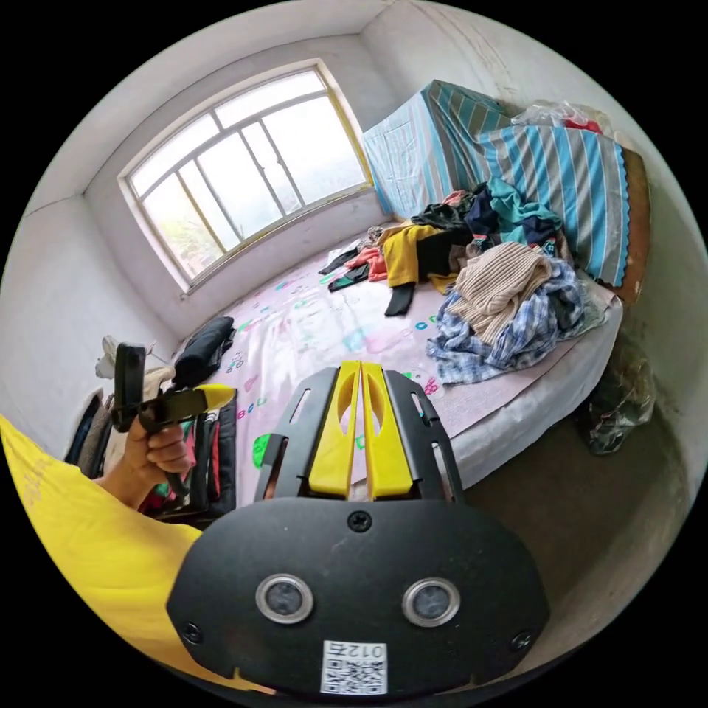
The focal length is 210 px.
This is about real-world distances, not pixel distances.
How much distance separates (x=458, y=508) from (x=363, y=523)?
27mm

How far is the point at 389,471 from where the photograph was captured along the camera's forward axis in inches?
2.48

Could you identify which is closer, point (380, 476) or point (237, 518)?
point (237, 518)

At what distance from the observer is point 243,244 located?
1605mm

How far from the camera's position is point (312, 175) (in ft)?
4.586

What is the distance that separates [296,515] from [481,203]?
3.336ft

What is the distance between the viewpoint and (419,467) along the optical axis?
6.4cm

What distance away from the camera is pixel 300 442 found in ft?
0.233

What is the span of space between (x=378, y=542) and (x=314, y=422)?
50 mm

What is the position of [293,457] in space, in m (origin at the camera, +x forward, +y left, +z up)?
(0.066, 0.020, -0.034)

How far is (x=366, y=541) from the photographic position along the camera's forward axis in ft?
0.128

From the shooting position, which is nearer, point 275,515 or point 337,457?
point 275,515

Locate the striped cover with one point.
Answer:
(560, 177)

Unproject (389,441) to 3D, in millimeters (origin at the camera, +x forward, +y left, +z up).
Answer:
(73, -14, -30)

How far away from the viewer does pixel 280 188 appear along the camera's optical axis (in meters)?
1.414

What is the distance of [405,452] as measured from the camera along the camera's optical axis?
6.9cm
